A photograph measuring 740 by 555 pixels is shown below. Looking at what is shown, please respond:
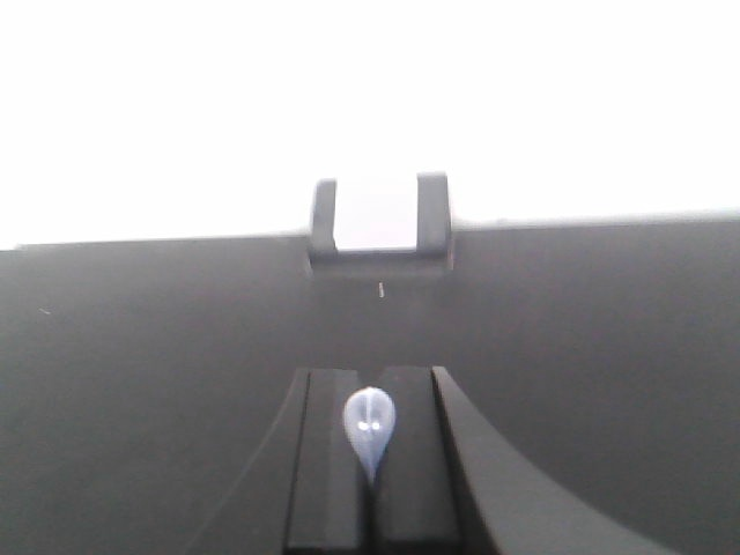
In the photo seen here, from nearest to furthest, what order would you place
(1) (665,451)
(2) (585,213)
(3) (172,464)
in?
(1) (665,451) → (3) (172,464) → (2) (585,213)

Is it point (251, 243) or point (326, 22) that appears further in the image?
point (251, 243)

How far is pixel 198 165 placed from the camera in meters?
0.667

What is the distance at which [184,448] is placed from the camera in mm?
419

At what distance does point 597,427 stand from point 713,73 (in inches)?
14.18

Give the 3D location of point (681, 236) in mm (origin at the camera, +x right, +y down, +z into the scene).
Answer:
(317, -23, 583)

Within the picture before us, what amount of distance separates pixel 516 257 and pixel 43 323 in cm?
49.5

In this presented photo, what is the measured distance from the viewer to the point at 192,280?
633 millimetres

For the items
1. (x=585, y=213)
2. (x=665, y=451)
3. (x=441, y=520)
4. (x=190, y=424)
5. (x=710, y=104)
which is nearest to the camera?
(x=441, y=520)

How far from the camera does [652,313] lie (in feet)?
1.590

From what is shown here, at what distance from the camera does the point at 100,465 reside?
0.415 metres

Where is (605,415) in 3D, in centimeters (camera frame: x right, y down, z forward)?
(16.3, 10.8, 39.6)

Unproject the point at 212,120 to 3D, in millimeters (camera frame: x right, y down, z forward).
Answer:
(-173, -154, 633)

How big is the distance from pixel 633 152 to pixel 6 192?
743 mm

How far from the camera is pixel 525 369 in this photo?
17.52 inches

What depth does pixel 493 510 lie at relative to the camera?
0.240ft

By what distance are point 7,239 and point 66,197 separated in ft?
0.416

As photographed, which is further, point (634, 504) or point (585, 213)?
point (585, 213)

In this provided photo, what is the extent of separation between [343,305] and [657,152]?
1.153 feet

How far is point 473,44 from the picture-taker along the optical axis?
1.801 ft

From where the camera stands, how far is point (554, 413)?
1.323ft

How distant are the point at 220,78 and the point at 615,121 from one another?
16.02 inches

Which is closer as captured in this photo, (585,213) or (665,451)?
(665,451)
